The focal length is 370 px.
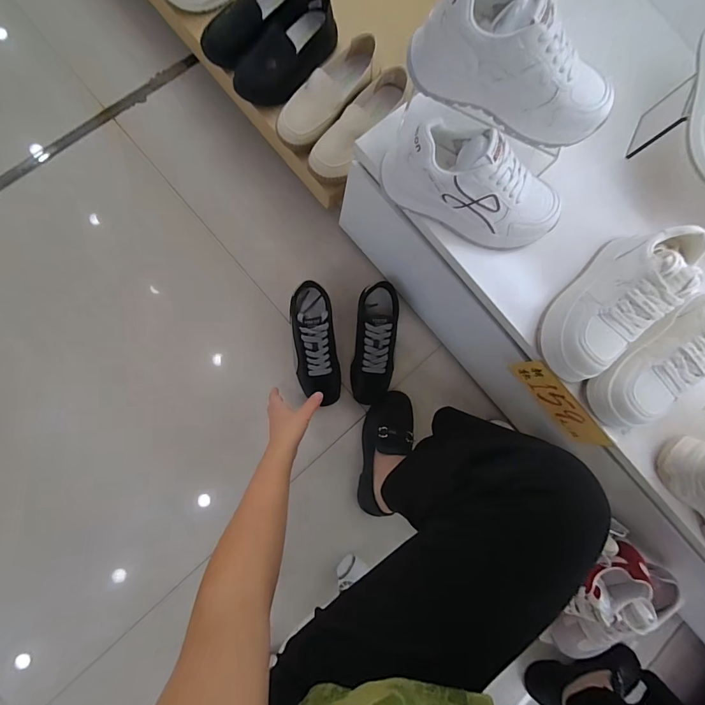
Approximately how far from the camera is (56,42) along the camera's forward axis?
28.82 inches

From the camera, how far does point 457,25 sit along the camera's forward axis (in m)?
0.365

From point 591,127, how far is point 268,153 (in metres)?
0.613

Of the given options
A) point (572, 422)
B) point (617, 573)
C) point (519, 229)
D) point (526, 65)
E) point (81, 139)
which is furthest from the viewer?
point (81, 139)

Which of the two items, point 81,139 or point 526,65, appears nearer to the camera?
point 526,65

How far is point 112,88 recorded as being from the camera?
744mm

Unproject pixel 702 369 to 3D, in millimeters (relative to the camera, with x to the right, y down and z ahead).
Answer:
(417, 20, 439)

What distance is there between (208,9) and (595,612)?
48.14 inches

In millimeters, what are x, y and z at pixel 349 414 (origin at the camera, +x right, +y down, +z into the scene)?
(-6, 126, 752)

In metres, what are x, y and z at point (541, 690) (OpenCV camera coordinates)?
(0.363, 0.648, 0.706)

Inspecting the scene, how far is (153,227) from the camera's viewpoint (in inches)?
33.92

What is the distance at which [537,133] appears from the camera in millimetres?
435

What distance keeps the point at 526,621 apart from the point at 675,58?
2.886 ft

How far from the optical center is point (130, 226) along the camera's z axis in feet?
2.723

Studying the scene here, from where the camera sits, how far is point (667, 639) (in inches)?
30.54

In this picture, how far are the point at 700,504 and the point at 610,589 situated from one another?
0.773ft

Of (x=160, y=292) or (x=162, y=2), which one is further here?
(x=160, y=292)

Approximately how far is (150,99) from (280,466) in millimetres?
781

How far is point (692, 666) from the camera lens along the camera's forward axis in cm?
75.3

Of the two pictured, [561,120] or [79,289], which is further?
[79,289]

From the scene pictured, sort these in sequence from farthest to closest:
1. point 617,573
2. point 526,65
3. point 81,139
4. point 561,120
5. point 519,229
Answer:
1. point 81,139
2. point 617,573
3. point 519,229
4. point 561,120
5. point 526,65

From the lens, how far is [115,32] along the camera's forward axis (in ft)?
2.565

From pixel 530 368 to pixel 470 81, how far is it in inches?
14.86
